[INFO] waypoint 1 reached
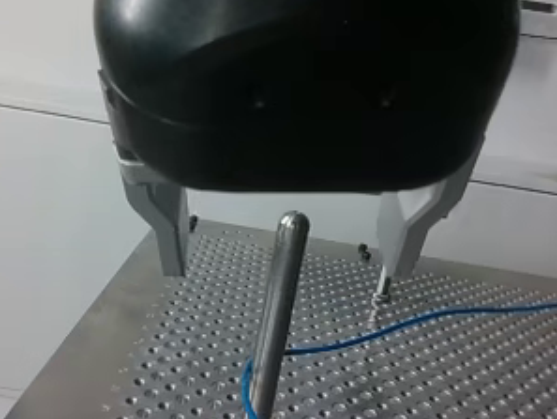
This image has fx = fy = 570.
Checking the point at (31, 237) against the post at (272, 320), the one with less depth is the post at (272, 320).
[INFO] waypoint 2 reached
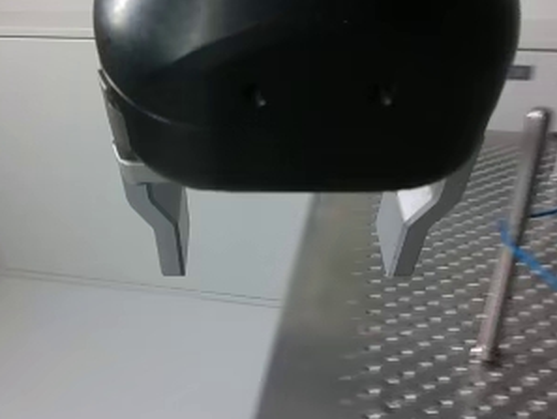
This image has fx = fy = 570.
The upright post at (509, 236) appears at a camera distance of 32.3 centimetres.
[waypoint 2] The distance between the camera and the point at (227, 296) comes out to 155.3 centimetres.
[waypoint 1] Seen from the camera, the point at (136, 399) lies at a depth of 33.9 centimetres.
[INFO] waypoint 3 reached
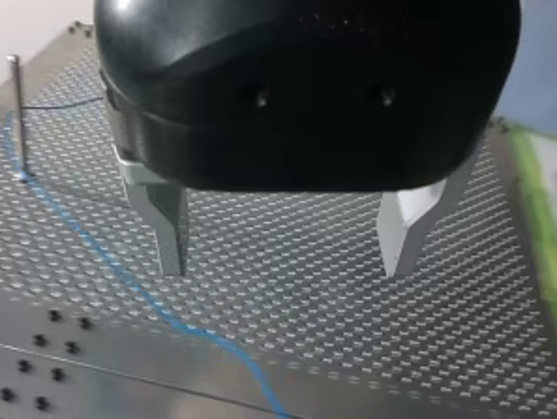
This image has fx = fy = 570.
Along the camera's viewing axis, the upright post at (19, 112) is 62.6 centimetres out.
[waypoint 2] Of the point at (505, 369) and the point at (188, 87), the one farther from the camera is the point at (505, 369).
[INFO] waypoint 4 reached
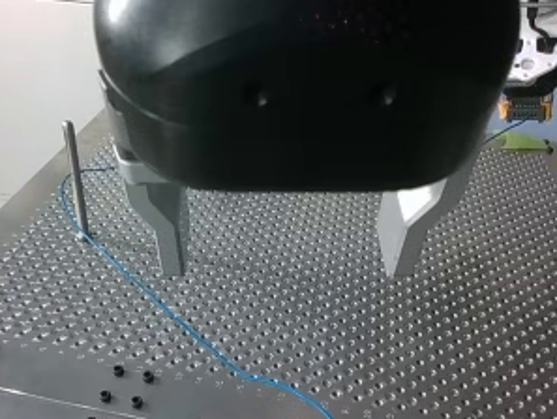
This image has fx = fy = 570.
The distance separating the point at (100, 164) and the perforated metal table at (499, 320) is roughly 59.1 centimetres.
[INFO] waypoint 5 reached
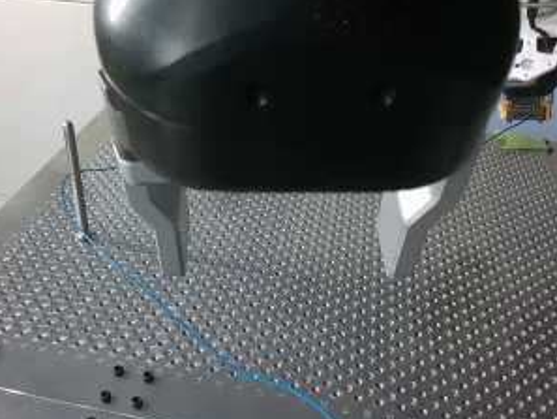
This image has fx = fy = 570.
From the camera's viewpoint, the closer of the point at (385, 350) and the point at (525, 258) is the point at (385, 350).
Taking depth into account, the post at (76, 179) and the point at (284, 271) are 26.8 centimetres apart.
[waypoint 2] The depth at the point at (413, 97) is 8.0 centimetres.
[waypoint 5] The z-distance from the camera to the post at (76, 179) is 65.5 centimetres.
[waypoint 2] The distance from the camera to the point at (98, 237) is 154.9 centimetres.
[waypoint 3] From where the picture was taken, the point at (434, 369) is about 58.4 centimetres away.
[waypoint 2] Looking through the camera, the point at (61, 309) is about 151.8 centimetres away.
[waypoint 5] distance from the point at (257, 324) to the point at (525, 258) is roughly 37.1 centimetres
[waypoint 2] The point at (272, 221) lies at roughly 141.4 centimetres from the camera.
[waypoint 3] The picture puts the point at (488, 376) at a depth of 59.1 centimetres.
